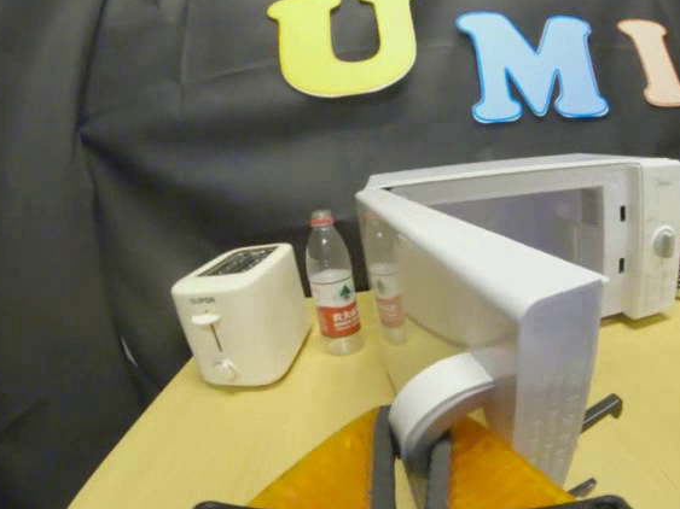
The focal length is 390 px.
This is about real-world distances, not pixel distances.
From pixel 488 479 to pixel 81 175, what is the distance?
3.211 ft

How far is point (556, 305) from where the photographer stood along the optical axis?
10.1 centimetres

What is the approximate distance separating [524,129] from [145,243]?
0.929 meters

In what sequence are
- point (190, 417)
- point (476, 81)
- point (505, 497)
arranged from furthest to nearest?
point (476, 81), point (190, 417), point (505, 497)

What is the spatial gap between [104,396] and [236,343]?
1.659 ft

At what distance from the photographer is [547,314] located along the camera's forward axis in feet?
0.333

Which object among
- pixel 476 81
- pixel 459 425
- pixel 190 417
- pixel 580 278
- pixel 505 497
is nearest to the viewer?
pixel 505 497

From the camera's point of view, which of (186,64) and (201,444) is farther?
(186,64)

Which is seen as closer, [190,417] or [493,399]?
[493,399]

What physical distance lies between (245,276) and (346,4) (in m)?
0.737

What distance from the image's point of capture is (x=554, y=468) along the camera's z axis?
0.128 m

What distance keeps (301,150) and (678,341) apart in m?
0.800

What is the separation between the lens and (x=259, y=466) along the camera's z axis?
1.157 feet

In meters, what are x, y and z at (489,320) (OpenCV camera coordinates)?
(0.049, 0.025, 0.119)

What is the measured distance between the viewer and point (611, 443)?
0.871ft

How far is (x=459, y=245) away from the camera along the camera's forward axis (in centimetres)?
16.1

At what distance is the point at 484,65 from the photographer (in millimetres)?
737

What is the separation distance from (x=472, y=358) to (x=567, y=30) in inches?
39.81

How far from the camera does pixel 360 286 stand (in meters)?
0.814

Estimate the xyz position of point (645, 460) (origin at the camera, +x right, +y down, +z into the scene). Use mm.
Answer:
(267, 228, 224)

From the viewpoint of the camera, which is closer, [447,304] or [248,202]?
[447,304]

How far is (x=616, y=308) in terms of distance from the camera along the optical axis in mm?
464

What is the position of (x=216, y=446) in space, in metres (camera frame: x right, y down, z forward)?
(-0.155, 0.256, 0.390)
